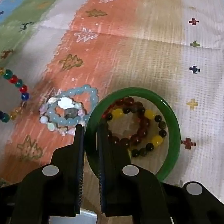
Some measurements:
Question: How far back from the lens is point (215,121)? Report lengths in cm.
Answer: 25 cm

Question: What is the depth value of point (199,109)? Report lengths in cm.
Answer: 26 cm

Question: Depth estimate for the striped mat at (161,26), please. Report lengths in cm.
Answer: 34 cm

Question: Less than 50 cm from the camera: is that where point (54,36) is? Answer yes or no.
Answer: yes

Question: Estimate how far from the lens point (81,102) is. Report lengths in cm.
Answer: 28 cm

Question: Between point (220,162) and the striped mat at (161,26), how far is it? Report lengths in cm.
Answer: 25 cm

